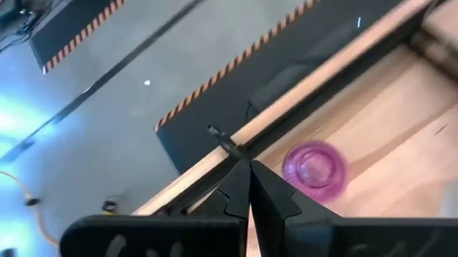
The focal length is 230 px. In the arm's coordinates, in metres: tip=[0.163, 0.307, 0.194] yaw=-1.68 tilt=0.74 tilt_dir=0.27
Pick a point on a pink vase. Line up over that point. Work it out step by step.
Pink vase: at (313, 165)
Spot straight below the gripper: (292, 194)
Gap right in the picture ≈ 0.029 m
Gap up in the picture ≈ 0.019 m
Picture right, in the arm's axes = (cos(yaw), sin(yaw)) = (cos(-1.68), sin(-1.68)) = (-0.109, -0.994)
Picture up, in the arm's axes = (-sin(yaw), cos(yaw)) = (0.994, -0.109)
Move = gap right × picture right + gap up × picture up = 0.029 × (-0.109, -0.994) + 0.019 × (0.994, -0.109) = (0.016, -0.031) m
New position = tip + move = (0.163, 0.307) + (0.016, -0.031) = (0.179, 0.276) m
Distance to move = √(0.016² + (-0.031)²) = 0.035 m
Lined up before moving (within 0.02 m)? 0.035 ≥ 0.02, so no
